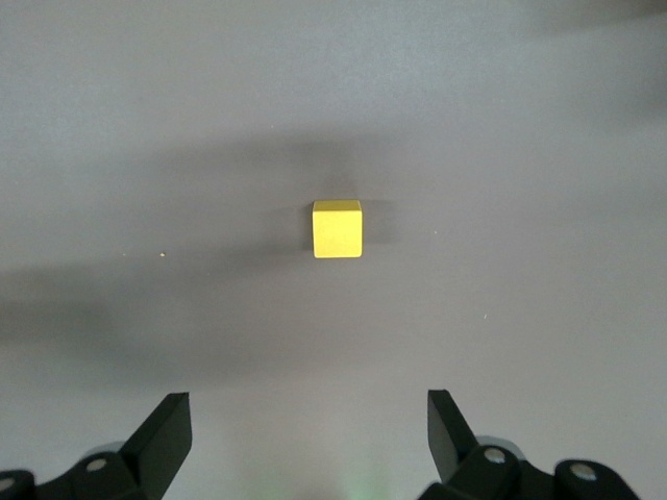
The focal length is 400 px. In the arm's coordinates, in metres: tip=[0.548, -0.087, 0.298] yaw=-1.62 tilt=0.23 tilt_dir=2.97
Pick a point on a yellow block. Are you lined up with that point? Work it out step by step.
Yellow block: pixel (338, 227)
Spot straight below the gripper: (329, 224)
Offset right in the image ≈ 0.008 m
Offset up in the image ≈ -0.004 m
Image right, in the arm's axes = (cos(yaw), sin(yaw)) = (cos(-1.62), sin(-1.62)) = (-0.049, -0.999)
Image up, in the arm's axes = (-sin(yaw), cos(yaw)) = (0.999, -0.049)
Move = offset right * image right + offset up * image up = 0.008 * (-0.049, -0.999) + (-0.004) * (0.999, -0.049) = (-0.004, -0.008) m
Goal = tip + move = (0.548, -0.087) + (-0.004, -0.008) = (0.544, -0.095) m
Length of the move = sqrt((-0.004)^2 + (-0.008)^2) = 0.009 m
Lined up (within 0.02 m)? 0.009 < 0.02, so yes
